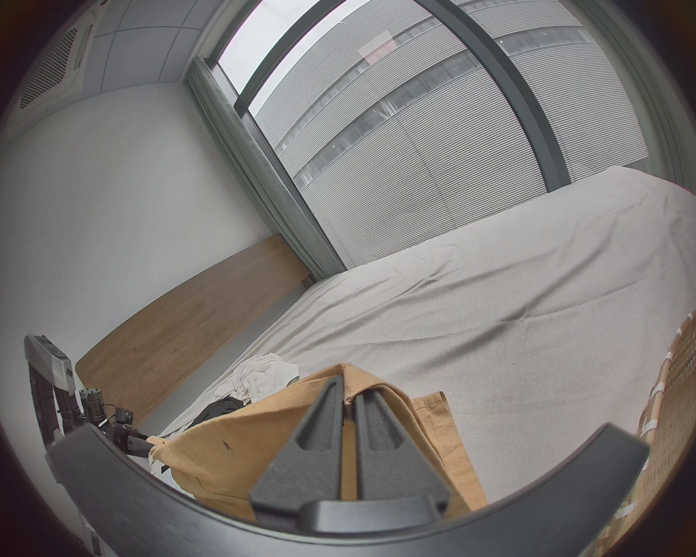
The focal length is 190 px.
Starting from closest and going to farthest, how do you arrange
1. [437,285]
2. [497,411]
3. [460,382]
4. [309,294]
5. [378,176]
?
[497,411] → [460,382] → [437,285] → [378,176] → [309,294]

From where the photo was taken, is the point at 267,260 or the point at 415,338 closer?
the point at 415,338

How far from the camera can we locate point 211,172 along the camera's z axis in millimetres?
1066

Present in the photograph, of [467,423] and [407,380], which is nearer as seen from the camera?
[467,423]

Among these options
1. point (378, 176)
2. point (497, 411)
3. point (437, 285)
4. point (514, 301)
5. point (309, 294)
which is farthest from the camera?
point (309, 294)

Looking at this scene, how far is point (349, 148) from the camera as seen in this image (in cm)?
96.0

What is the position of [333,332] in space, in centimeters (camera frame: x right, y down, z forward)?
(-4.2, 16.0, 55.3)

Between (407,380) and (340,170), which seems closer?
(407,380)

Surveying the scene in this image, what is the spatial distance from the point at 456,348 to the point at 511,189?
0.905 metres

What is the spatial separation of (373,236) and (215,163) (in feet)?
4.315

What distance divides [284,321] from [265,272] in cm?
39.1

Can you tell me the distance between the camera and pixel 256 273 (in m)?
1.111

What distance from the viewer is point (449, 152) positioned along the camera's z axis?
28.97 inches

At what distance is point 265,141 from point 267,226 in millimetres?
659

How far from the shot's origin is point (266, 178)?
42.79 inches

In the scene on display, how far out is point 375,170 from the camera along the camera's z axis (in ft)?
3.143

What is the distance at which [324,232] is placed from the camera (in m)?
1.313

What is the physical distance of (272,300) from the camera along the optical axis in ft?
3.708

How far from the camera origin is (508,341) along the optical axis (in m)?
0.215

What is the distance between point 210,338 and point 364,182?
1195 millimetres

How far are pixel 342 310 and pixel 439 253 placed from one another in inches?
16.50

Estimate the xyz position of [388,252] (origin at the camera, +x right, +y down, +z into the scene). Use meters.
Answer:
(0.250, -0.167, 1.131)

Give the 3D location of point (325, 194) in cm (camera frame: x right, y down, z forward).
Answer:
(-14.2, -56.4, 117.4)
